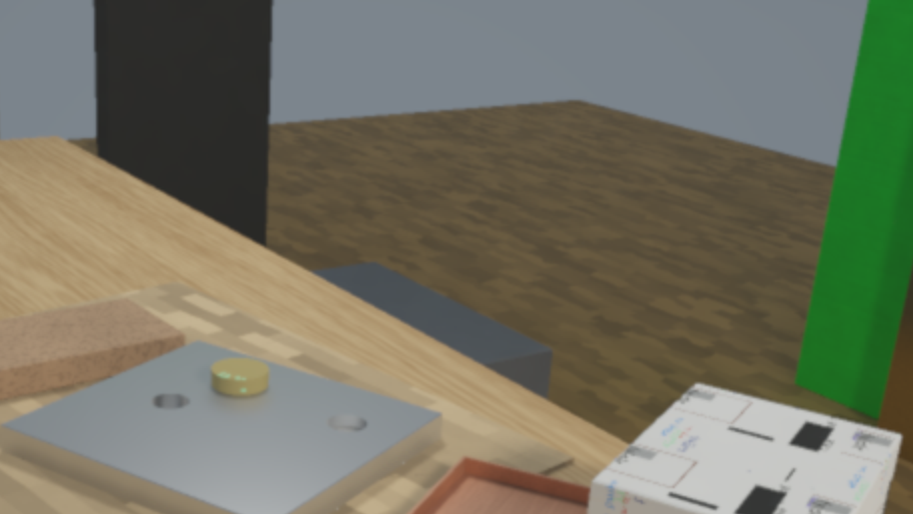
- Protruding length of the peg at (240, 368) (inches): 0.3
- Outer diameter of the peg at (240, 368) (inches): 1.2
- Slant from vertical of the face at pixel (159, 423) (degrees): 90
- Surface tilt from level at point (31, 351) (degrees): 0
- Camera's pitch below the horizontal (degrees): 17
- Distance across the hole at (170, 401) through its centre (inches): 0.8
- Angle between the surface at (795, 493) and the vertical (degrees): 90
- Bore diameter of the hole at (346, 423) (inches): 0.8
